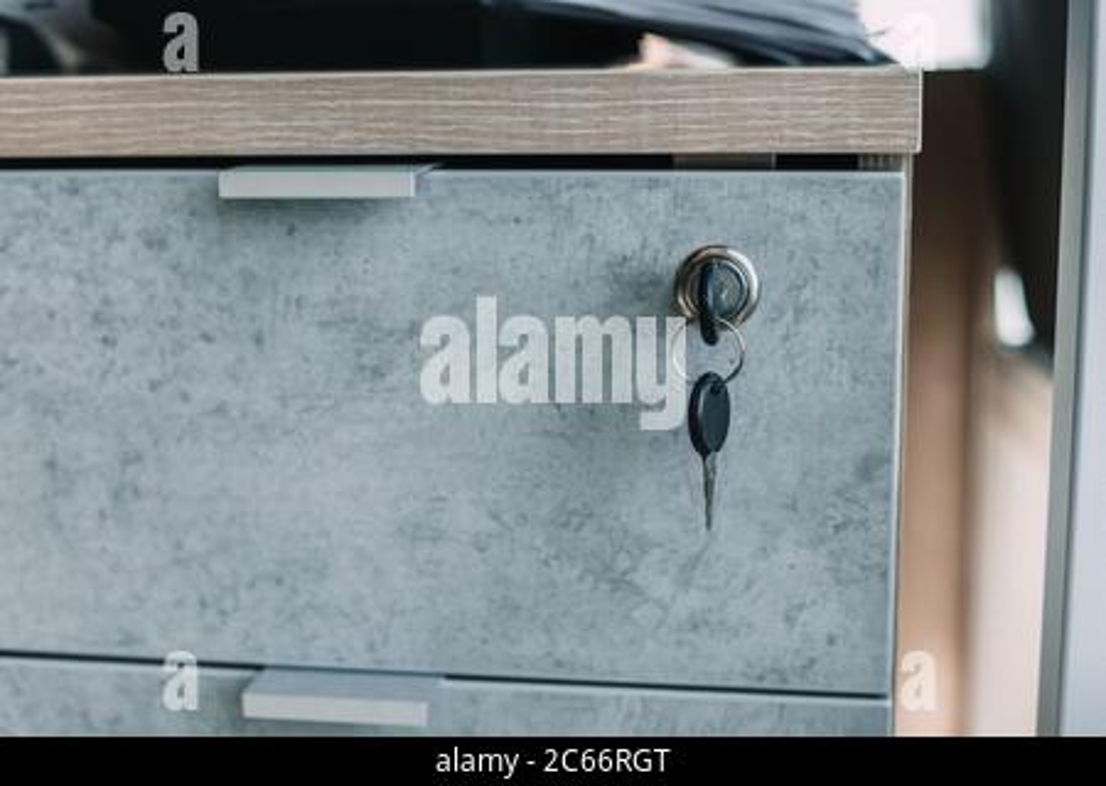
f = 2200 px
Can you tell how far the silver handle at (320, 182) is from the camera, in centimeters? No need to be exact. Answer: 69
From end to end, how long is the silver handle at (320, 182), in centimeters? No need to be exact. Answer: 7
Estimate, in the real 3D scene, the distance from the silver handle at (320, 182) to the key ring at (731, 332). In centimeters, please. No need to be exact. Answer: 14
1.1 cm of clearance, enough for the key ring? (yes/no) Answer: no
